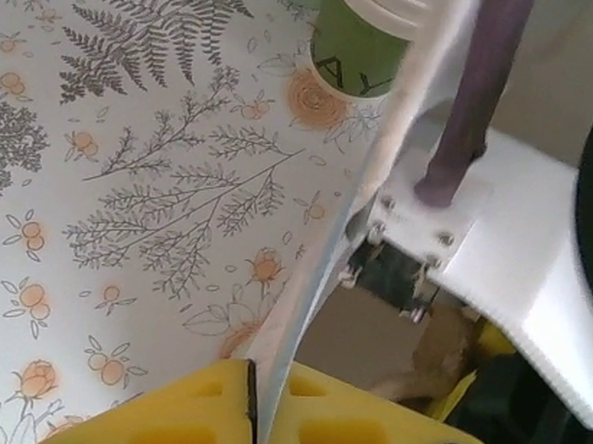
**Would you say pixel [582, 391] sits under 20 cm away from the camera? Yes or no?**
yes

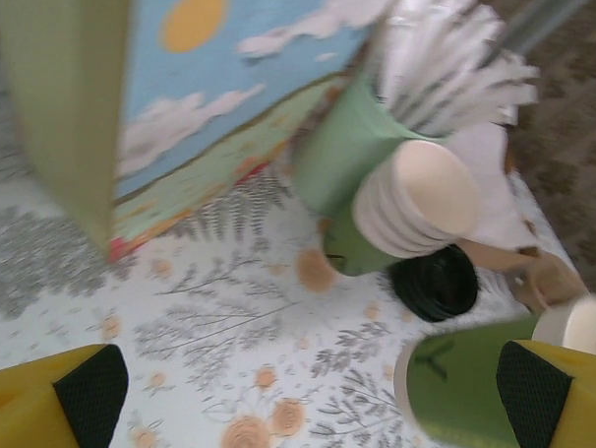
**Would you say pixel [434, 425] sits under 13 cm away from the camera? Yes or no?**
no

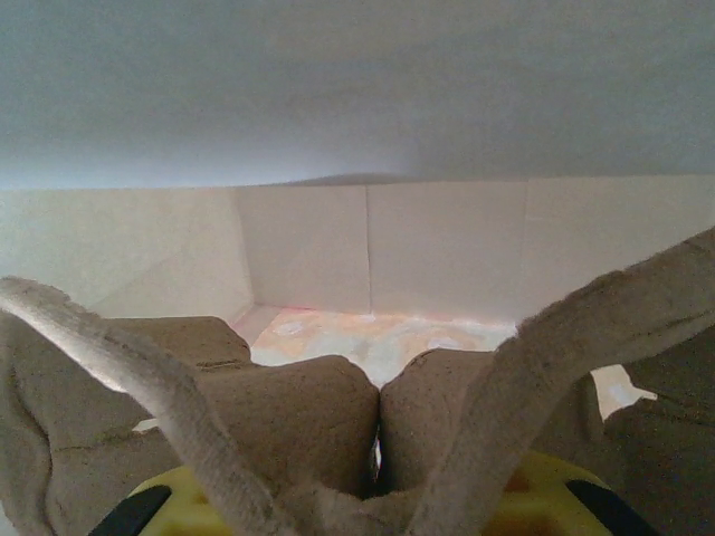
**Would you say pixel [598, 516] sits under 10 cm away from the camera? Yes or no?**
yes

